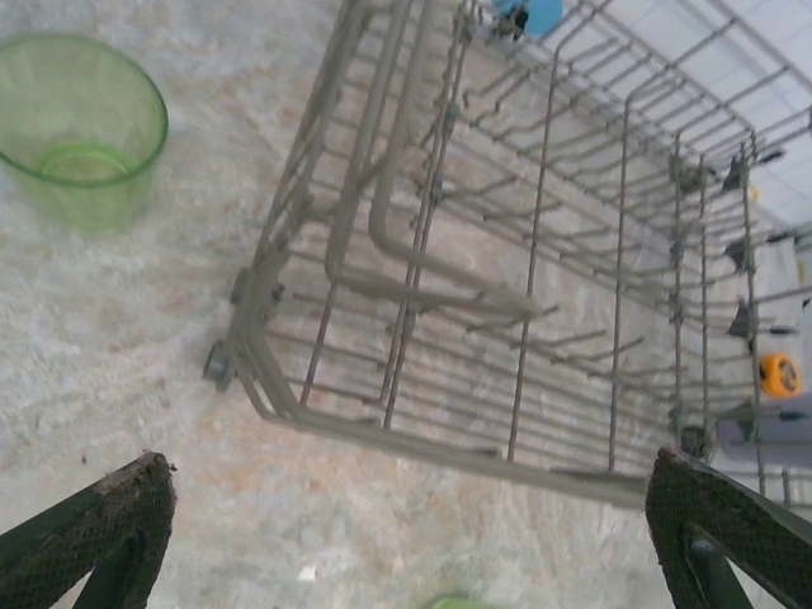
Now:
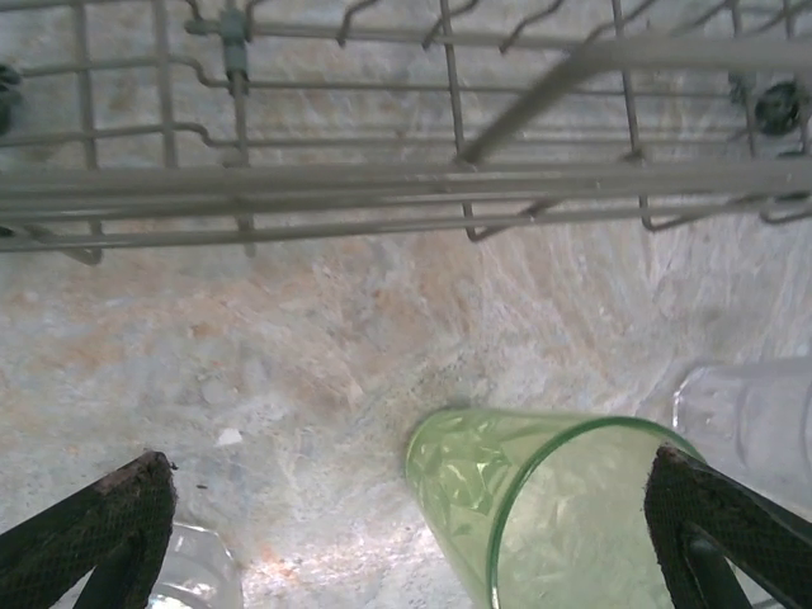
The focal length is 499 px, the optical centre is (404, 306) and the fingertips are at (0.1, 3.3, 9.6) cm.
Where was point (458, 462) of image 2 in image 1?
out of view
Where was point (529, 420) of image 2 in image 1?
out of view
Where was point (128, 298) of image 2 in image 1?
[277, 447]
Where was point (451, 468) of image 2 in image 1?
out of view
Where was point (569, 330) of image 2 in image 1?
[542, 558]
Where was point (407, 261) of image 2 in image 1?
[455, 475]
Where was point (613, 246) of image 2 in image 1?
[581, 504]
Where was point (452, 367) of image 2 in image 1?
[464, 563]
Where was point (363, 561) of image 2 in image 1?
out of view
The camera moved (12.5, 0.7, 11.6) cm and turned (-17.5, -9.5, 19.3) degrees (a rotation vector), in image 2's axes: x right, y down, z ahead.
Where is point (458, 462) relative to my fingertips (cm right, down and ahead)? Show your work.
In image 1: out of view, so can't triangulate
Depth by eye ≈ 18.3 cm
Right of the camera = (x - centre x) * depth / focal length = (458 - 404) * 18.3 / 499 = 2.0 cm
Down from the camera = (y - centre y) * depth / focal length = (462 - 306) * 18.3 / 499 = 5.7 cm
From the fingertips = (right, down, depth) - fingertips = (2.0, 5.7, 18.3) - (0.1, 3.3, 9.6) = (1.9, 2.4, 8.7) cm
Between the fingers? no
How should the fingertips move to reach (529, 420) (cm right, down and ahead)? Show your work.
In image 1: out of view, so can't triangulate
Depth by eye ≈ 17.0 cm
Right of the camera = (x - centre x) * depth / focal length = (529 - 404) * 17.0 / 499 = 4.3 cm
Down from the camera = (y - centre y) * depth / focal length = (420 - 306) * 17.0 / 499 = 3.9 cm
From the fingertips = (right, down, depth) - fingertips = (4.3, 3.9, 17.0) - (0.1, 3.3, 9.6) = (4.2, 0.6, 7.4) cm
Between the fingers? no
